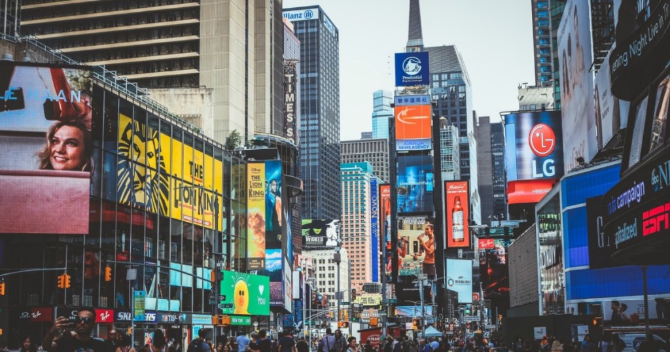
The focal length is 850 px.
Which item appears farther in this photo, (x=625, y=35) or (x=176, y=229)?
(x=176, y=229)

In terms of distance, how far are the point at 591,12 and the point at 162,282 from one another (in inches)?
1553

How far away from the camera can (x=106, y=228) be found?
5525 centimetres

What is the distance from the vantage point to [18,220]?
49.2 metres

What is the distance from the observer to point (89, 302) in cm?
5291

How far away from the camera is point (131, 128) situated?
5872 cm

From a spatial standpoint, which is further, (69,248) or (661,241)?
(69,248)

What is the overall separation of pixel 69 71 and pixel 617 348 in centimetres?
3815

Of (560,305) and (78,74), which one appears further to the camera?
(560,305)

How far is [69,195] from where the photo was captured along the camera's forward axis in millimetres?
50469

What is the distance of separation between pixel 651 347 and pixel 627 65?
592 centimetres

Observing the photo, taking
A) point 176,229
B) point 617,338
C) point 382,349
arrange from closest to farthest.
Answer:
point 617,338 < point 382,349 < point 176,229

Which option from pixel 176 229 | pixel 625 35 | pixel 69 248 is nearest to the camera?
pixel 625 35

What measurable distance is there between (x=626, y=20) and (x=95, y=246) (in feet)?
114

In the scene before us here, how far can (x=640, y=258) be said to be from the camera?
1888 cm

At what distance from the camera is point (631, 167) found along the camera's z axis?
15.9 m

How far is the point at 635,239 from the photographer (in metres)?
15.5

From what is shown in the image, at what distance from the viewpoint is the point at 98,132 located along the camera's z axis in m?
54.7

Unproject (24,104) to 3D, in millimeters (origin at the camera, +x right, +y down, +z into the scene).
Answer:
(-18285, -4220, 49938)

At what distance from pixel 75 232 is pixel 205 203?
22.3m

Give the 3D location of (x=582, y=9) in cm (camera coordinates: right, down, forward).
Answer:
(2004, -1348, 6862)

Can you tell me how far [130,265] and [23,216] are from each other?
30.9ft

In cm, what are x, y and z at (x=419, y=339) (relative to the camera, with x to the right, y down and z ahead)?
(793, 1528, 7938)
